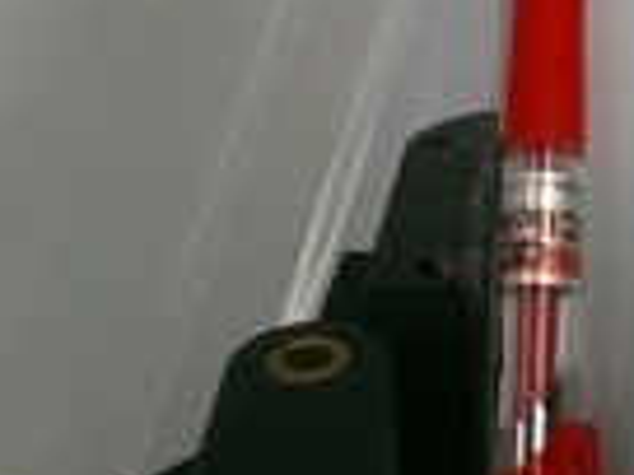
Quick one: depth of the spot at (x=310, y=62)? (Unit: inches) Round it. Roughly 6 inches.
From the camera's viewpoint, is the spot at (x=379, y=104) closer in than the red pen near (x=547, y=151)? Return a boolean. False
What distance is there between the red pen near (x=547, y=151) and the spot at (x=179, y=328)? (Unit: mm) About 58 millimeters apart.
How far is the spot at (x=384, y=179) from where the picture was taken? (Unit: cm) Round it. Roughly 15 centimeters.
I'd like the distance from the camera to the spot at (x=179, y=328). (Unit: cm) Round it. Estimated at 15 centimeters.
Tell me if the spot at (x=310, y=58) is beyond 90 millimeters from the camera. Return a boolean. True
